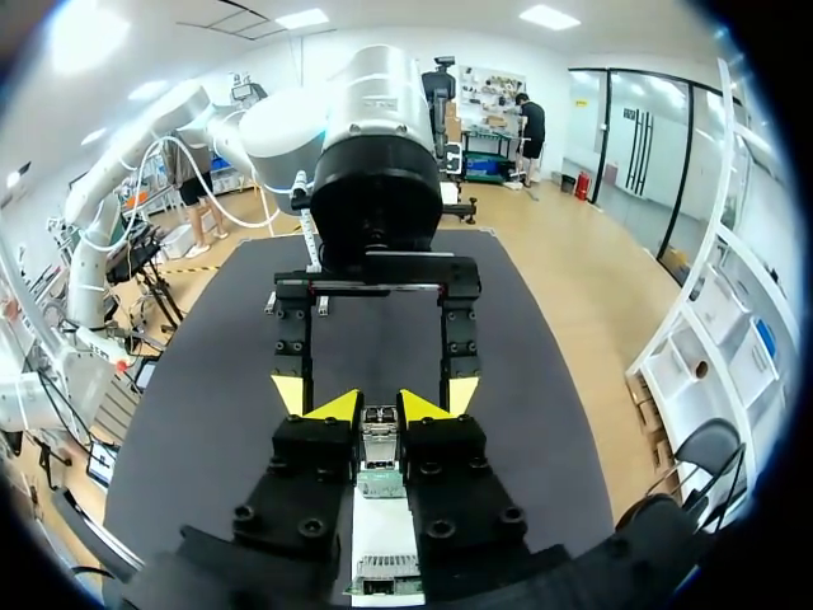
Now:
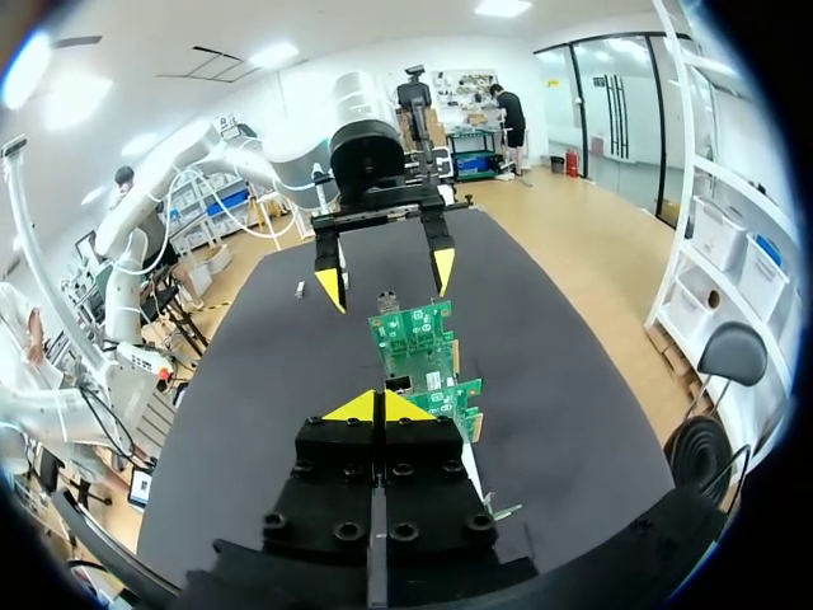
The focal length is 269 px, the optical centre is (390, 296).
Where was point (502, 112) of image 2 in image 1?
[523, 120]
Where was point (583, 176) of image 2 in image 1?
[592, 201]
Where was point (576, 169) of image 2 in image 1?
[585, 193]
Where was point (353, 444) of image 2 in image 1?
on the gripper
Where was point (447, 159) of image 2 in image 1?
[458, 156]
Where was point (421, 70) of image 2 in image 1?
[451, 62]
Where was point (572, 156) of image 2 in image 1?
[584, 179]
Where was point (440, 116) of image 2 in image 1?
[459, 111]
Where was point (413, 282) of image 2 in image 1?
[403, 325]
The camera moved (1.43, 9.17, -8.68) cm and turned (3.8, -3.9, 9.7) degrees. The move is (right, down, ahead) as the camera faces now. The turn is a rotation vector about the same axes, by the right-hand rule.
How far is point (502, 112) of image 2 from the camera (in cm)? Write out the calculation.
In image 1: (523, 120)
Lens distortion: too large to triangulate
Depth by eye ~ 296.7 cm
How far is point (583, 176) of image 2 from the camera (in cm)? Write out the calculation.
In image 1: (592, 201)
Lens distortion: too large to triangulate
Depth by eye ~ 312.7 cm
